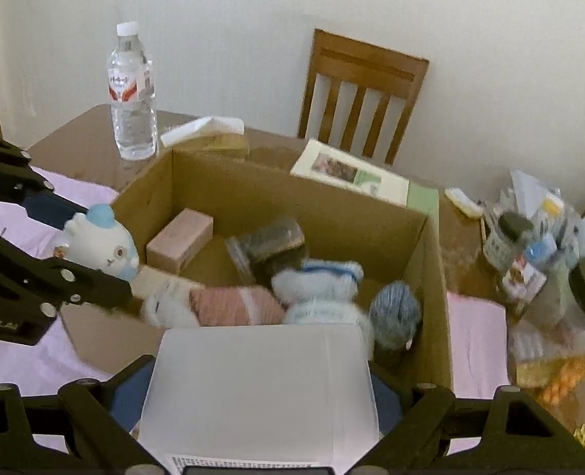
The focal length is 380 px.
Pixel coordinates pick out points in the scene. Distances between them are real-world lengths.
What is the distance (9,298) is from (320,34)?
1240 millimetres

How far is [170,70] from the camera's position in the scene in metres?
1.321

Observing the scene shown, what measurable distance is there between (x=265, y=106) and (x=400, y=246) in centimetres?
108.1

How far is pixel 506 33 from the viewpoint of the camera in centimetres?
96.4

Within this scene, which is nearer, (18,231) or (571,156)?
(18,231)

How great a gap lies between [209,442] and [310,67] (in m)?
1.252

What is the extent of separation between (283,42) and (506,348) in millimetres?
1156

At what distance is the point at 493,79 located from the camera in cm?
107.1

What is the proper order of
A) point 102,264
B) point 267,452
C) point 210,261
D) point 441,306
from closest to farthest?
1. point 267,452
2. point 102,264
3. point 441,306
4. point 210,261

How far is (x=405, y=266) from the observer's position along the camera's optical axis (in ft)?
1.347

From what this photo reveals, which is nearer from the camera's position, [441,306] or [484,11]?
[441,306]

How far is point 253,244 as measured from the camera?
1.203 feet

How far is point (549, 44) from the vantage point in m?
0.927

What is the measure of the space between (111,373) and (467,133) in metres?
1.297

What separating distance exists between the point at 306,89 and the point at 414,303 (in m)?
1.058

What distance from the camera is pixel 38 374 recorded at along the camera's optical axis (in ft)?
0.869

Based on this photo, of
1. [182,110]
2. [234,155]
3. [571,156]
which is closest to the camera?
[234,155]

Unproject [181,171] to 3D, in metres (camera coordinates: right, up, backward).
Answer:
(-0.119, 0.073, -0.399)

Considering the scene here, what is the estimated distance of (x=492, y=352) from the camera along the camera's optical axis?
1.256ft

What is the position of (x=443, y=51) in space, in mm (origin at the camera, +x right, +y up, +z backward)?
(498, 613, -1071)

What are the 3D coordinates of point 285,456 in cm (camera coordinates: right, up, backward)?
(-0.1, -6.3, -9.7)

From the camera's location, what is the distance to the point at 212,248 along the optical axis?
42.7 centimetres

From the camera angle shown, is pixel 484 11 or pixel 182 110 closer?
pixel 484 11
